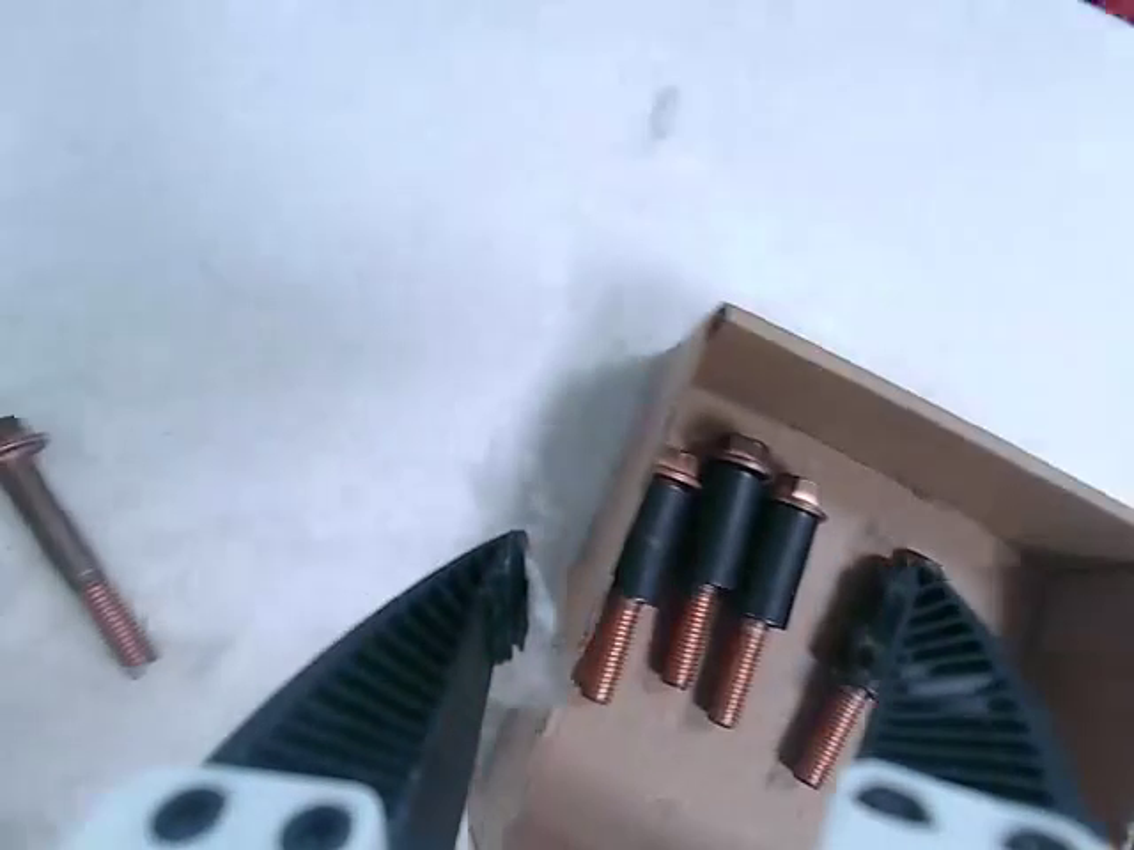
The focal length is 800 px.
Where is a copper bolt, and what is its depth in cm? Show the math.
Position in the image: (844, 707)
Opposite edges: (804, 781), (855, 688)
Apparent size = √((855 - 804)² + (781 - 688)²) = 106 px
Actual size ≈ 3.1 cm
Distance = focal length · actual size / apparent size = 800 · 3.1 / 106 = 23.4 cm
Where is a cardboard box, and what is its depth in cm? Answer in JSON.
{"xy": [635, 771], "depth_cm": 23.0}
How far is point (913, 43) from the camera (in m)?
0.287
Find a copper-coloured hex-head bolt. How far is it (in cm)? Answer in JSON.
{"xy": [68, 553], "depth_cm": 20.6}
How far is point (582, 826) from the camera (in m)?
0.225
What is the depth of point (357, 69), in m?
0.247
